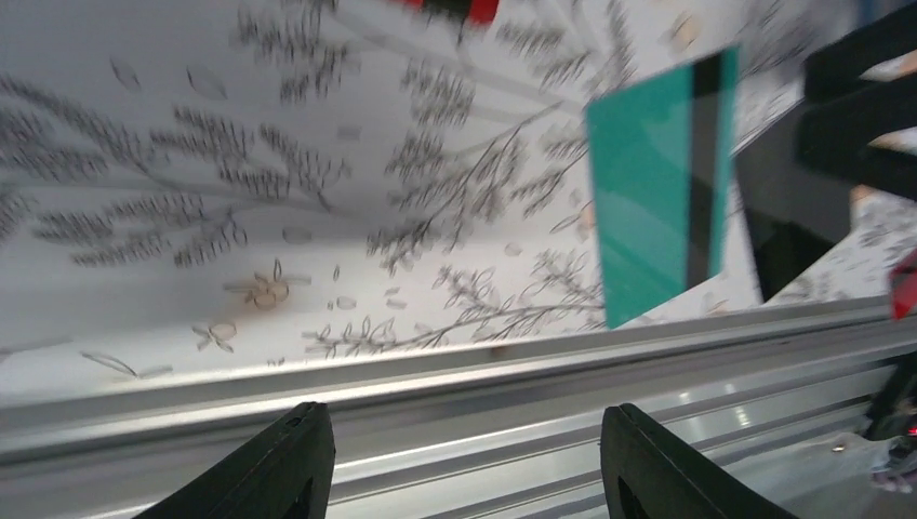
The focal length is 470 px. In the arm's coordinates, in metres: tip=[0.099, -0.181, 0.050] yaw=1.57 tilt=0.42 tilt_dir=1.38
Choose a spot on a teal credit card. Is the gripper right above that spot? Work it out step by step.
Teal credit card: at (660, 123)
Where the gripper would land: (402, 304)
Gap right in the picture ≈ 0.083 m
Gap up in the picture ≈ 0.042 m
Picture right, in the arm's axes = (cos(yaw), sin(yaw)) = (cos(1.57), sin(1.57)) = (0.001, 1.000)
Picture up, in the arm's axes = (-sin(yaw), cos(yaw)) = (-1.000, 0.001)
Move = gap right × picture right + gap up × picture up = 0.083 × (0.001, 1.000) + 0.042 × (-1.000, 0.001) = (-0.042, 0.083) m
Target = tip + move = (0.099, -0.181) + (-0.042, 0.083) = (0.057, -0.098) m
Distance to move = √((-0.042)² + 0.083²) = 0.093 m
Lined up (within 0.02 m)? 0.093 ≥ 0.02, so no
